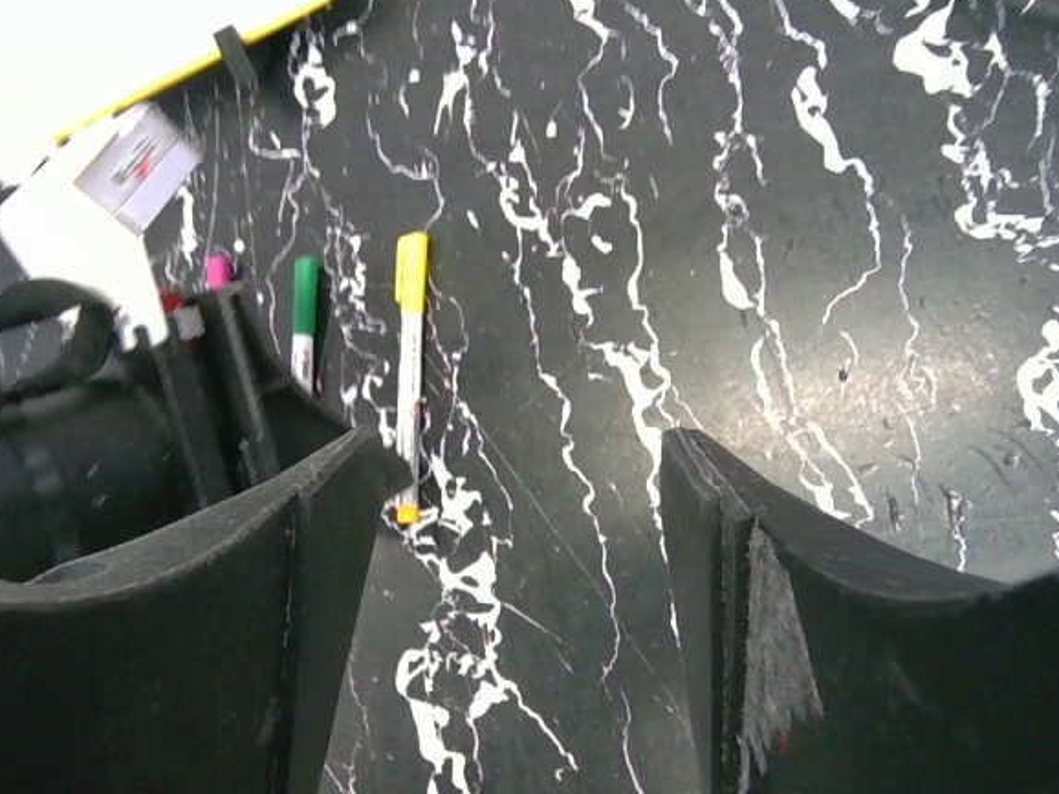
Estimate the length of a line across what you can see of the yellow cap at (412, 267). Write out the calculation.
Real span ≈ 4.0 cm
Opposite edges: (412, 233), (412, 312)
Span in pixels = 312 - 233 = 79 px
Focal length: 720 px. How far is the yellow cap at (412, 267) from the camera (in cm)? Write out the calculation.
Depth = focal length · real span / span in pixels = 720 · 4.0 / 79 = 36.5 cm
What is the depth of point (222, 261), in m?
0.394
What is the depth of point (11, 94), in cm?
41.9
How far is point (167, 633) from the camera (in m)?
0.065
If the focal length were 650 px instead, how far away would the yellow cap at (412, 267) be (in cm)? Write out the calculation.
Depth = focal length · real span / span in pixels = 650 · 4.0 / 79 = 32.9 cm
